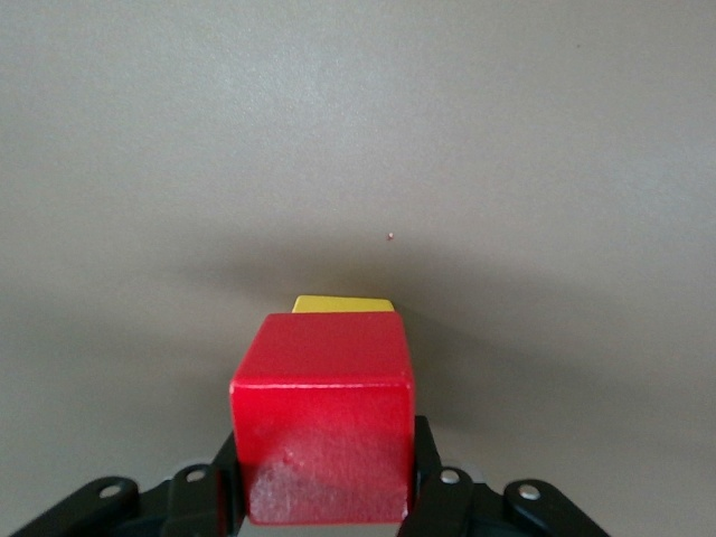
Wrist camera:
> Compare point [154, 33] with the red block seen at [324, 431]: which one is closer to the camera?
red block seen at [324, 431]
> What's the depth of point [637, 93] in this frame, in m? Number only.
0.214
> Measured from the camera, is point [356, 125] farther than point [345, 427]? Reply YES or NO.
YES.
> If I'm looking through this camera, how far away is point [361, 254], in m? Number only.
0.227
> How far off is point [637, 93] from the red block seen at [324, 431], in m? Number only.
0.221
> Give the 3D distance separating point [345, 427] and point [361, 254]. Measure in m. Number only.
0.120
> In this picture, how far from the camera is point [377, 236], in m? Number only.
0.225
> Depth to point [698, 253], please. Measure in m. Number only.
0.234
